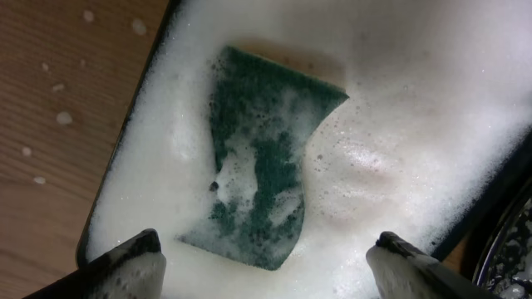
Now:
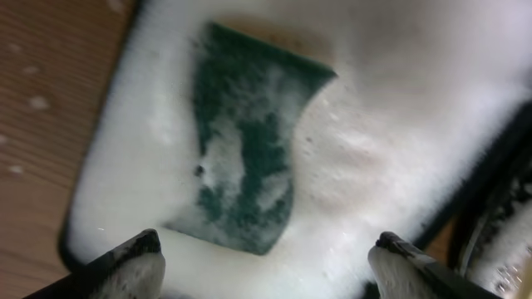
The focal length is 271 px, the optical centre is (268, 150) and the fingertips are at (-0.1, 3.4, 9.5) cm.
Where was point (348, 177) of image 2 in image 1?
[358, 194]
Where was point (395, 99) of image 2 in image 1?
[404, 119]
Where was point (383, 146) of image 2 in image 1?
[393, 165]
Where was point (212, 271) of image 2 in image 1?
[223, 285]
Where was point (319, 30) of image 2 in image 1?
[332, 53]
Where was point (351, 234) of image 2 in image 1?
[361, 251]
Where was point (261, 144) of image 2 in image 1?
[274, 161]
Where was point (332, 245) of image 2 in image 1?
[342, 261]
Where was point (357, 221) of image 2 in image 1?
[368, 238]
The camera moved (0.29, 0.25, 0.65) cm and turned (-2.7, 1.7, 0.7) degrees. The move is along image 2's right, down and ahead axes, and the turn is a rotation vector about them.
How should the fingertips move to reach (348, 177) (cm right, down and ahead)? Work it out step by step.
In image 1: (358, 194)
Lens distortion: small
With the camera's turn undone = (358, 194) rotated by (2.7, -1.7, -0.7) degrees = (349, 180)
Parallax in y = 180 − 177 = 3 px, too small to triangulate
Depth ≈ 15.7 cm
Right of the camera = (x − centre x) × depth ÷ focal length = (348 − 268) × 15.7 ÷ 271 = 4.6 cm
Down from the camera = (y − centre y) × depth ÷ focal length = (177 − 150) × 15.7 ÷ 271 = 1.6 cm
From the fingertips = (right, down, depth) − fingertips = (4.6, 1.6, 15.7) − (-0.1, 3.4, 9.5) = (4.7, -1.8, 6.2) cm
Between the fingers? no
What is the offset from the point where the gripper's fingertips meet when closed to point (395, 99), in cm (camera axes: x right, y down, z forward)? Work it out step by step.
In image 1: (404, 119)
Lens distortion: small
With the camera's turn undone = (404, 119) rotated by (2.7, -1.7, -0.7) degrees = (394, 105)
Parallax in y = 105 − 99 = 6 px, too small to triangulate
Depth ≈ 14.4 cm
Right of the camera = (x − centre x) × depth ÷ focal length = (395 − 268) × 14.4 ÷ 271 = 6.7 cm
Down from the camera = (y − centre y) × depth ÷ focal length = (99 − 150) × 14.4 ÷ 271 = -2.7 cm
From the fingertips = (right, down, depth) − fingertips = (6.7, -2.7, 14.4) − (-0.1, 3.4, 9.5) = (6.8, -6.1, 4.9) cm
Between the fingers? no
